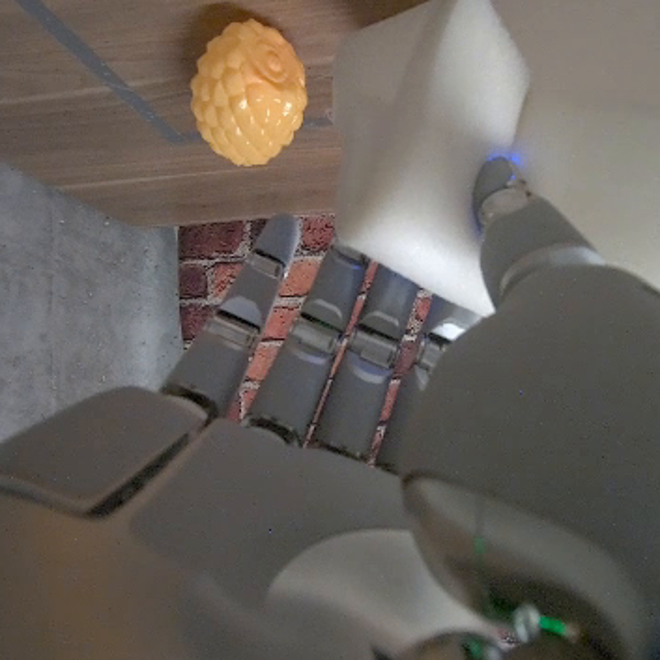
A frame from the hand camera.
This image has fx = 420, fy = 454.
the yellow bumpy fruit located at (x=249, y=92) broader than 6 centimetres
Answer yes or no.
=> yes
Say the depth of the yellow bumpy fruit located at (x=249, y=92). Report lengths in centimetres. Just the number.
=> 30.1
